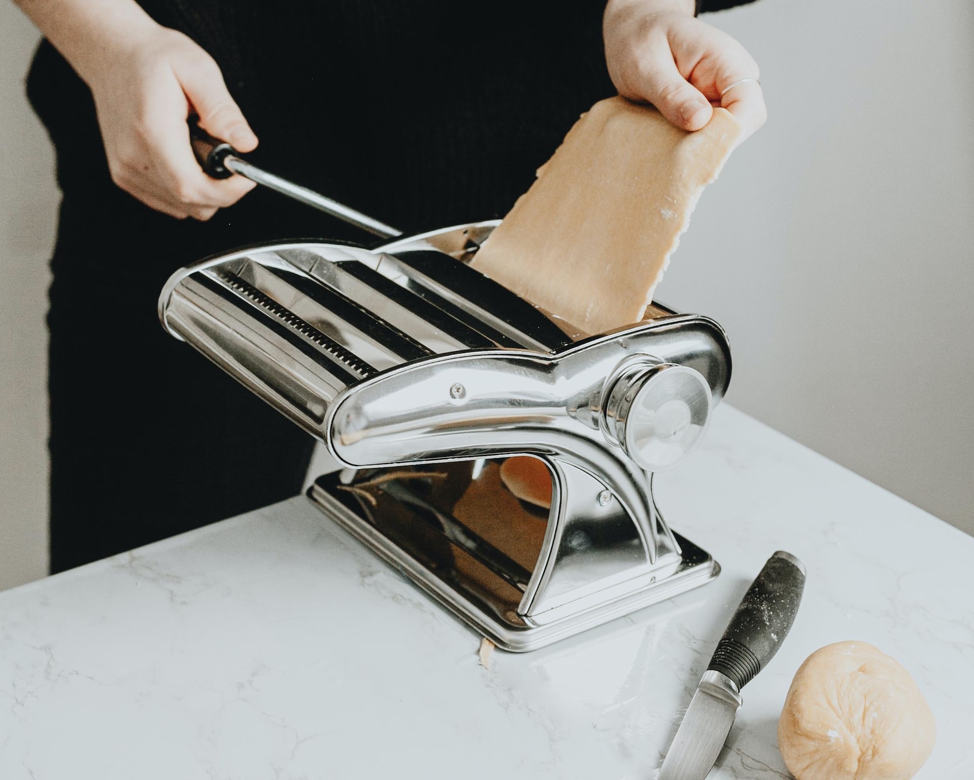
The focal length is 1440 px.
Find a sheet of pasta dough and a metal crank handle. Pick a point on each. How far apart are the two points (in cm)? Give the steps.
Sheet of pasta dough: at (607, 213), depth ≈ 61.7 cm
Metal crank handle: at (235, 163), depth ≈ 65.0 cm
Gap in the image plane ≈ 16.7 cm
Depth gap = 65.0 - 61.7 = 3.3 cm
Distance = √(gap in the image plane² + depth gap²) = √(16.7² + 3.3²) = 17.0 cm
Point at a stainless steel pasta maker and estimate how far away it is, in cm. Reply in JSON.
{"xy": [471, 421], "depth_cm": 55.9}
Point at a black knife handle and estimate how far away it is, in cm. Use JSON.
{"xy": [761, 620], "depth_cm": 59.8}
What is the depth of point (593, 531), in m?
0.621
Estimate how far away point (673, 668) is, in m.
0.603
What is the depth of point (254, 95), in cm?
77.3
